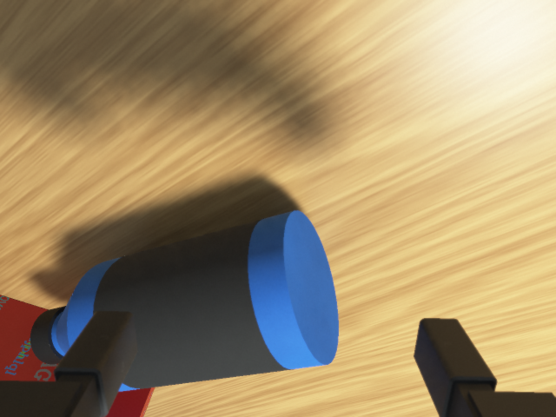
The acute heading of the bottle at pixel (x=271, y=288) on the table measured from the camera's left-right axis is 24°.
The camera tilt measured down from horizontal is 52°.
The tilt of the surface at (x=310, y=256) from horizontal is 90°.
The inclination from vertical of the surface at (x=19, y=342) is 0°.
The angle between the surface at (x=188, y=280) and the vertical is 24°.
